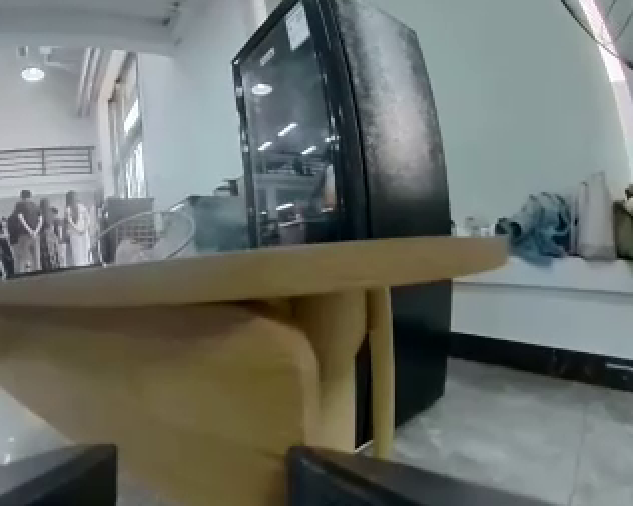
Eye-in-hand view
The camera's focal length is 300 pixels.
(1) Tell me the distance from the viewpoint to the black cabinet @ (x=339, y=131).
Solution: Roughly 60.8cm.
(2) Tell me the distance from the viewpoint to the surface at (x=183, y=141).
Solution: Roughly 277.2cm.
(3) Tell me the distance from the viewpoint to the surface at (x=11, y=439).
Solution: Roughly 43.9cm.
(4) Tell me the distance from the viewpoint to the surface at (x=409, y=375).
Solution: Roughly 73.3cm.
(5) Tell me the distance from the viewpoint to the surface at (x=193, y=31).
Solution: Roughly 243.6cm.
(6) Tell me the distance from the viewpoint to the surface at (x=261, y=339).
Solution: Roughly 10.0cm.
